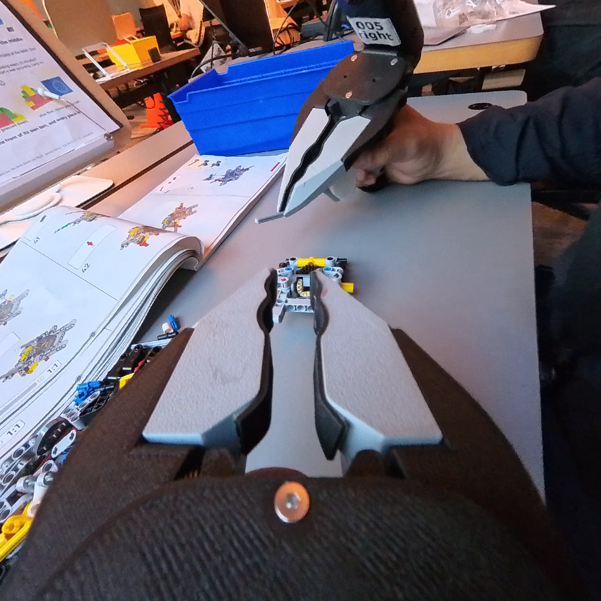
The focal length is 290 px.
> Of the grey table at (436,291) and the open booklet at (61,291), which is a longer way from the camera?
The open booklet
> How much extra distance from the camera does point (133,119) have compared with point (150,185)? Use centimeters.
Around 323.9 cm
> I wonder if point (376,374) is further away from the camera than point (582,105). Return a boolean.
False
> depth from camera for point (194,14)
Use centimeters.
Around 360.2 cm
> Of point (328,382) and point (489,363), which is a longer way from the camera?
Point (489,363)
